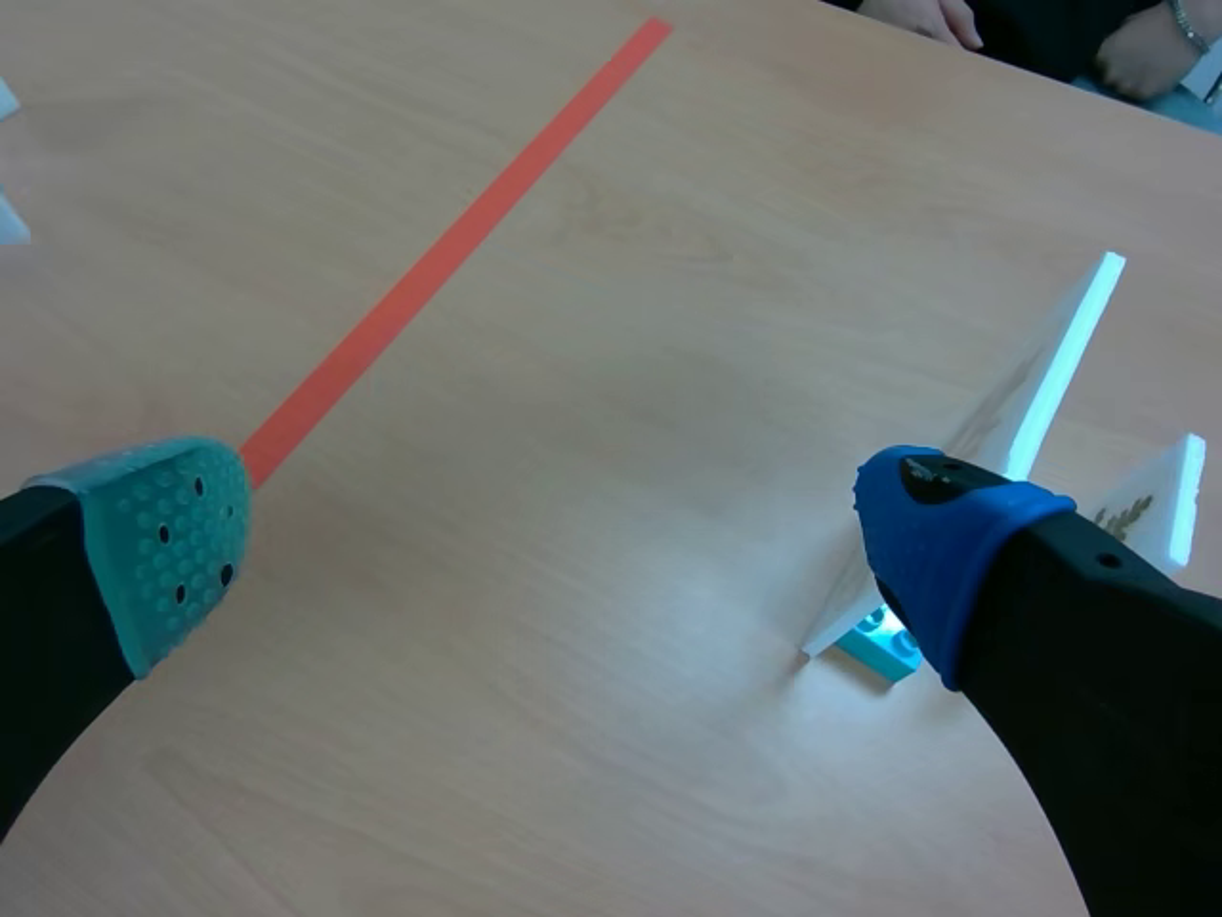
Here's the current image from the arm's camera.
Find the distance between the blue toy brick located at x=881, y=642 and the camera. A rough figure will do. 293 millimetres
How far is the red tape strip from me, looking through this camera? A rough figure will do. 338 millimetres
